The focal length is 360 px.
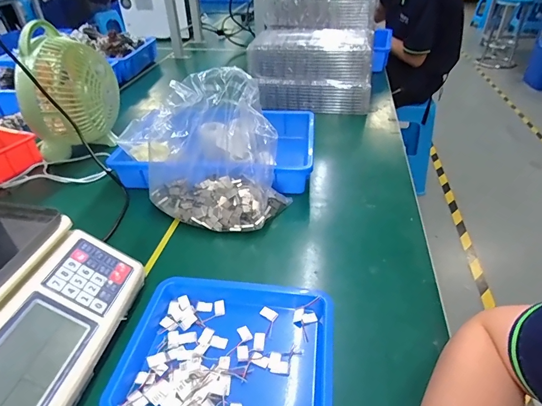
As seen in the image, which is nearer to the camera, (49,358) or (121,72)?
(49,358)

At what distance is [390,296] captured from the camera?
45.2cm

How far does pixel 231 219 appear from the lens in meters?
0.56

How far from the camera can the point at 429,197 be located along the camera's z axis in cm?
183.2

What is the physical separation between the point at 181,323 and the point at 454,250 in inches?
57.63

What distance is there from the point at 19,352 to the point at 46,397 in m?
0.05

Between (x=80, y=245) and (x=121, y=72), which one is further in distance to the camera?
(x=121, y=72)

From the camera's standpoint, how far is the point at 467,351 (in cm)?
32.7

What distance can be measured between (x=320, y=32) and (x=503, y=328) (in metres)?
0.91

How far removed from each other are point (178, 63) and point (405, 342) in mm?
1340

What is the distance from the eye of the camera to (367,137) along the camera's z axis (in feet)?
3.08

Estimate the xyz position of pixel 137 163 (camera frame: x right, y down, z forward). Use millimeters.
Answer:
(-237, -70, 635)

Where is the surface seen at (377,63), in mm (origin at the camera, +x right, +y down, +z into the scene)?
(345, -451, 1161)

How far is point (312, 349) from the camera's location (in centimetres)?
39.7

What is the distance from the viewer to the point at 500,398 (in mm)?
300

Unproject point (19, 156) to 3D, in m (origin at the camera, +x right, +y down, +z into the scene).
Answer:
(-0.504, -0.094, 0.720)

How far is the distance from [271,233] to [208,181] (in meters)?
0.14

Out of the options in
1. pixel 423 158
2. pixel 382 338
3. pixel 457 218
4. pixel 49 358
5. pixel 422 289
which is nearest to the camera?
pixel 49 358

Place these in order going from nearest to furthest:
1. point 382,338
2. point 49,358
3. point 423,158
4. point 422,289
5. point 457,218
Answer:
point 49,358, point 382,338, point 422,289, point 457,218, point 423,158

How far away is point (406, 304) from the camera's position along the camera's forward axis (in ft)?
1.46

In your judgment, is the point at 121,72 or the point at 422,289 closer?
the point at 422,289

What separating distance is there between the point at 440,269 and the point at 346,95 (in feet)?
3.20

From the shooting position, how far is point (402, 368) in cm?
38.5
